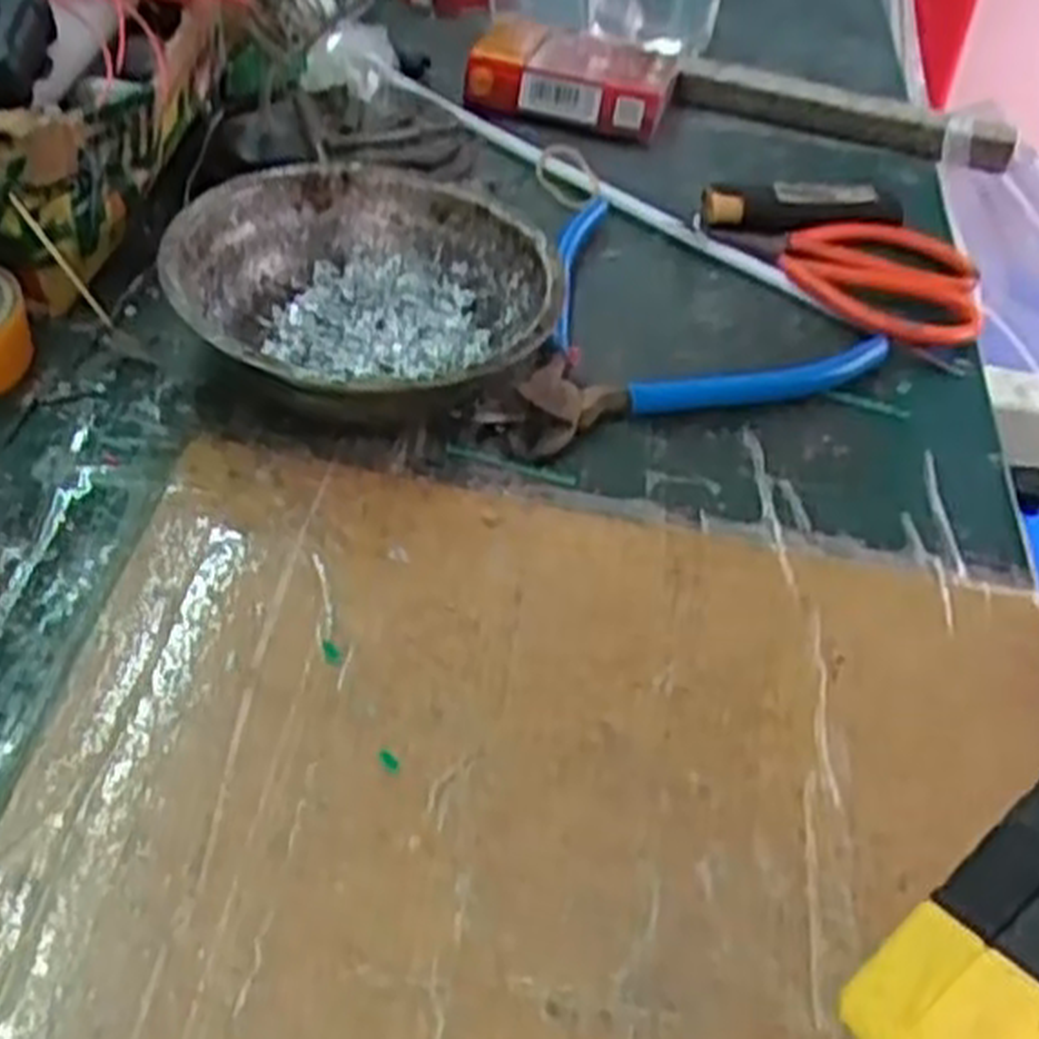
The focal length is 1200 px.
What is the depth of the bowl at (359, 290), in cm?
40.0
